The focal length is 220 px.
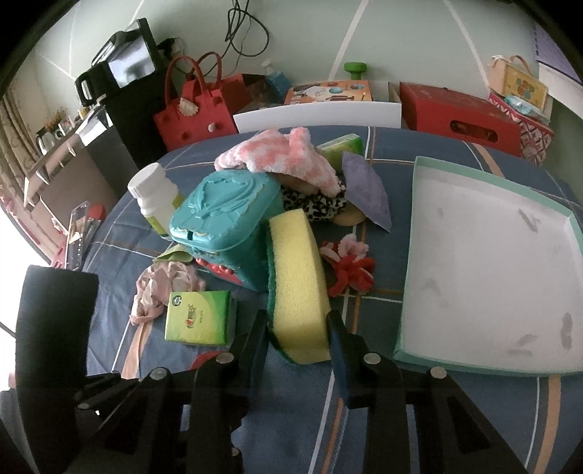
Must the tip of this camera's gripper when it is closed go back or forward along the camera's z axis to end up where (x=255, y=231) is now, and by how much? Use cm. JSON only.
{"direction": "forward", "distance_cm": 2.3}

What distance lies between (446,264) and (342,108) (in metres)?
0.41

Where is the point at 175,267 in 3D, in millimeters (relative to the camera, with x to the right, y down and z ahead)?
(-132, 10, 223)

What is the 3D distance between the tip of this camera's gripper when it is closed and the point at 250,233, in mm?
64

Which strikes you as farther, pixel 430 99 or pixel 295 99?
pixel 295 99

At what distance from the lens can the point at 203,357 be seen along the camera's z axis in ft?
0.53

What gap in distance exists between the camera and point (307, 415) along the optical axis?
0.434 feet

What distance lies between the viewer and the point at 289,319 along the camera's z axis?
0.345ft

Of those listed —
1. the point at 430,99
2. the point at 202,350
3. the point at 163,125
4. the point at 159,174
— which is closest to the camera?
the point at 202,350

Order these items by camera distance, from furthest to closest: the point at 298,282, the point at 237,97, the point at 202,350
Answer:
the point at 237,97 > the point at 202,350 > the point at 298,282

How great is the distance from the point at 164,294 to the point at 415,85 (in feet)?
2.57

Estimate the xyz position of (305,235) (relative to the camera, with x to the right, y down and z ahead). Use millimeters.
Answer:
(6, -14, 139)

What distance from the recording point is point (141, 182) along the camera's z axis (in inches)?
8.05

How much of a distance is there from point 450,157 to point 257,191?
32.9cm

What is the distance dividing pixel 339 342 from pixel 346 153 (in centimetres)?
21.9

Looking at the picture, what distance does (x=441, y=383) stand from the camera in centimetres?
5.8

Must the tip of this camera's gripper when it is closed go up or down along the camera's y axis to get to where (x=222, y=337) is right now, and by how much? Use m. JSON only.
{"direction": "down", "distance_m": 0.026}

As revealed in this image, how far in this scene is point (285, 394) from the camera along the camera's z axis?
0.14 metres

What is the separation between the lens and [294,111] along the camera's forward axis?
0.44 m

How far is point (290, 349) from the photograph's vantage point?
0.11 m

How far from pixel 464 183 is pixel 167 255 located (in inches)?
15.15

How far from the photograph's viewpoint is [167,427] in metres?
0.05

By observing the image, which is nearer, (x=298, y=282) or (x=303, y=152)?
(x=298, y=282)

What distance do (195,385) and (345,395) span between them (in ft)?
0.17

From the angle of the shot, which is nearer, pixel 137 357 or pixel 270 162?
pixel 270 162

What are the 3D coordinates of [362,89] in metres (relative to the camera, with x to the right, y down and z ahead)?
(0.177, -0.442, 0.448)

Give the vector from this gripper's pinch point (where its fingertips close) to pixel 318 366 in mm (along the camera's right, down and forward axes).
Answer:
(16, 45, 24)
